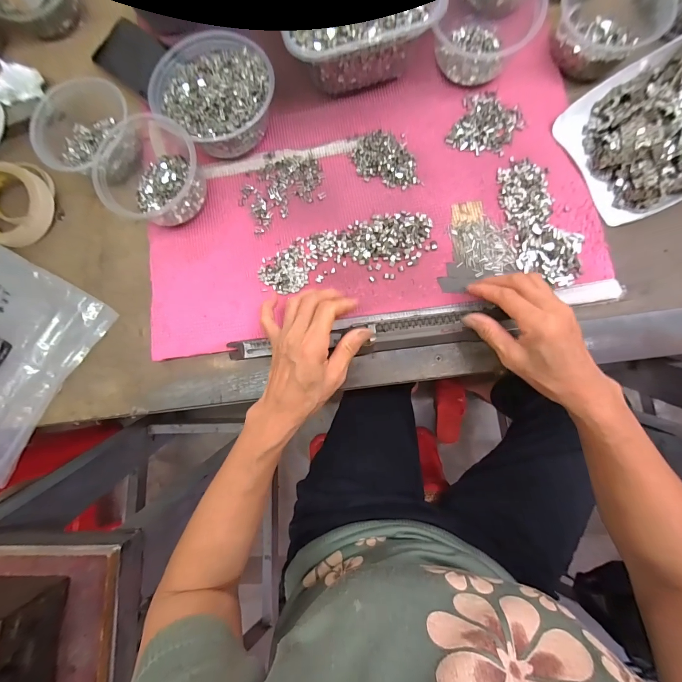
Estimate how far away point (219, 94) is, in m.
0.35
